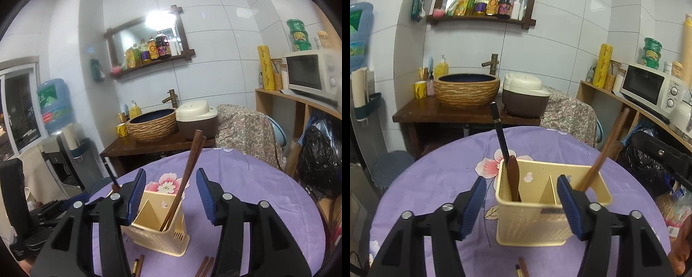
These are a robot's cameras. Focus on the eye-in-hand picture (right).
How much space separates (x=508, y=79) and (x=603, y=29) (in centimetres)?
110.5

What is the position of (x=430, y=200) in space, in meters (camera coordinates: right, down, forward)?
(-0.194, 0.133, 0.259)

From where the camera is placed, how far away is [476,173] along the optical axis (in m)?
0.35

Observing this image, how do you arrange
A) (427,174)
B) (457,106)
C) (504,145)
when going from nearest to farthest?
(504,145), (427,174), (457,106)

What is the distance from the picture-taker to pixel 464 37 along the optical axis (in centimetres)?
81.1

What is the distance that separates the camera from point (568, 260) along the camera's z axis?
0.648 ft

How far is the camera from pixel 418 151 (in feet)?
2.34

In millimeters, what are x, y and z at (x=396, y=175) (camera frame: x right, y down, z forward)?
(-632, 187, 543)

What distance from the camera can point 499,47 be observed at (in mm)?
910

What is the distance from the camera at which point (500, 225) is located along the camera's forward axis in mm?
173

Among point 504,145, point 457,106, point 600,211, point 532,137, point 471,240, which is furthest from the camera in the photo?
point 457,106

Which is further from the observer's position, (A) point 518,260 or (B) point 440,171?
(B) point 440,171

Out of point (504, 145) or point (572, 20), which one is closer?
point (504, 145)

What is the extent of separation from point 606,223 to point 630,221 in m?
0.02

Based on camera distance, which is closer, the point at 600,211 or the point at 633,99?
the point at 600,211

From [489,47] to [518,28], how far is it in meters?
0.25

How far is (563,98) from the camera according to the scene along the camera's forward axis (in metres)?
0.79

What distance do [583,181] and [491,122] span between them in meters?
0.56

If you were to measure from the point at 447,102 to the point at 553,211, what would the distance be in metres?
0.70

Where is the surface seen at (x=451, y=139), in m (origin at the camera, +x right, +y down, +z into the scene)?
(-0.469, 0.003, 0.929)

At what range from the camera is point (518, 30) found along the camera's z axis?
0.86 m

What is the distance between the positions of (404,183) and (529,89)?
57.9cm

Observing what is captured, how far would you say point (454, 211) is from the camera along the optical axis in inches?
2.82
